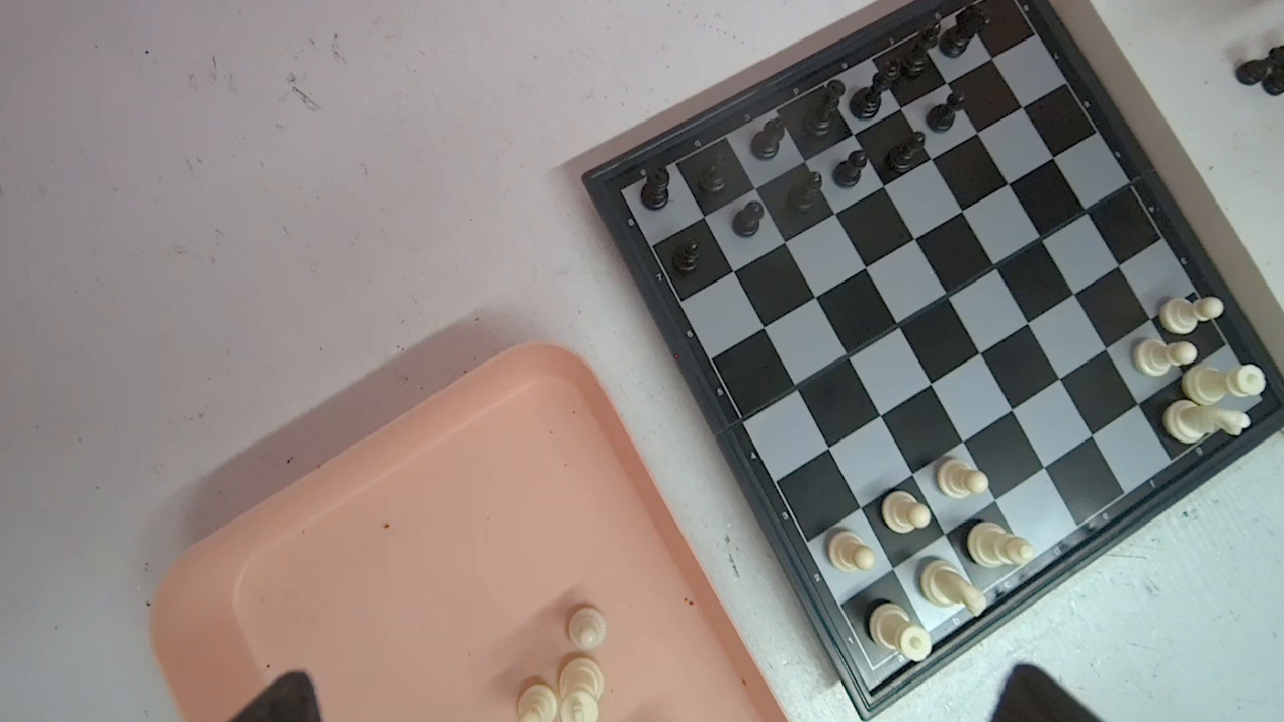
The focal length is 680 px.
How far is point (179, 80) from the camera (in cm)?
32.4
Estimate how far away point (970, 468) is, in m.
0.29
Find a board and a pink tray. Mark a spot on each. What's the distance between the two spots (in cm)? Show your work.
Board: pixel (926, 316), depth ≈ 30.9 cm
Pink tray: pixel (406, 577), depth ≈ 29.3 cm
Gap in the image plane ≈ 25.4 cm
Depth gap = 30.9 - 29.3 = 1.6 cm
Distance = √(gap in the image plane² + depth gap²) = √(25.4² + 1.6²) = 25.5 cm
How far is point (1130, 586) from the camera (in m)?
0.32
